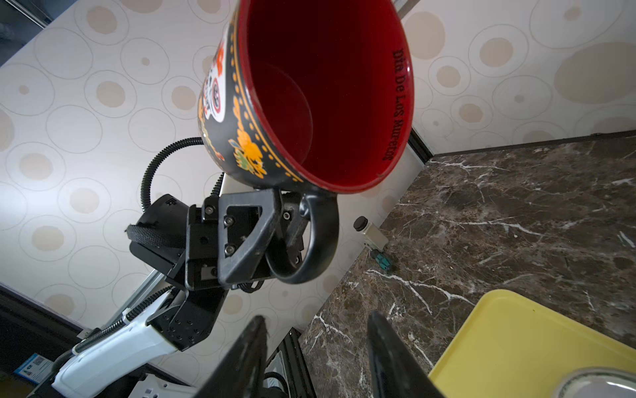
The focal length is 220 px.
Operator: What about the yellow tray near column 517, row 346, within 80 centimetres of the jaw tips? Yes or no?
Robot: Yes.
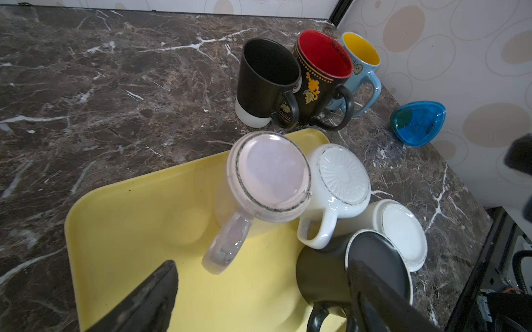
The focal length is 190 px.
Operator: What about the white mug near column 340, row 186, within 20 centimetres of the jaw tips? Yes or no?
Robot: Yes.
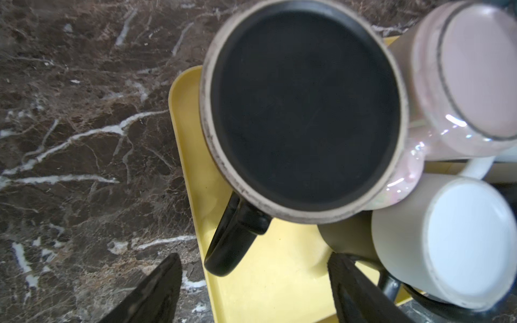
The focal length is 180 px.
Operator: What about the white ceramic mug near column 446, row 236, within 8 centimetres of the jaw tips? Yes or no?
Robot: No.
